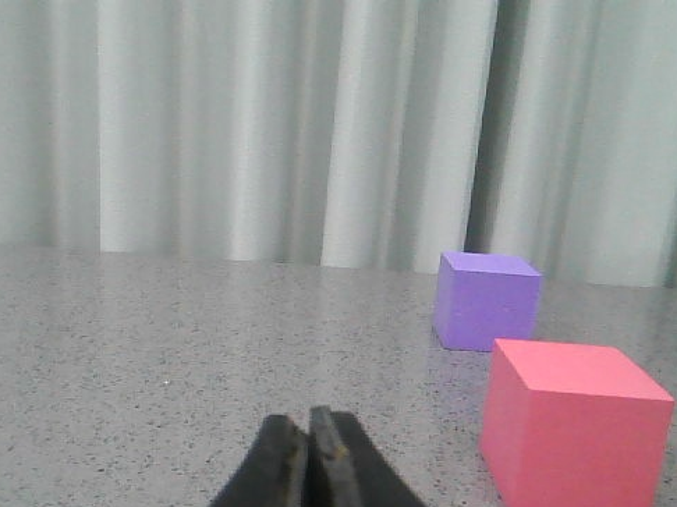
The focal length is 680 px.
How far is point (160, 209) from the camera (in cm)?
71.9
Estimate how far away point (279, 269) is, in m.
0.677
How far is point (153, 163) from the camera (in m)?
0.701
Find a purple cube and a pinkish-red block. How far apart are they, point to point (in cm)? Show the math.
Purple cube: at (489, 293), depth ~ 47.5 cm
Pinkish-red block: at (576, 417), depth ~ 28.2 cm
Difference in the image plane ~ 5.6 cm
Depth difference = 47.5 - 28.2 = 19.3 cm
Straight-line distance = sqrt(difference in the image plane**2 + depth difference**2) = sqrt(5.6**2 + 19.3**2) = 20.1 cm
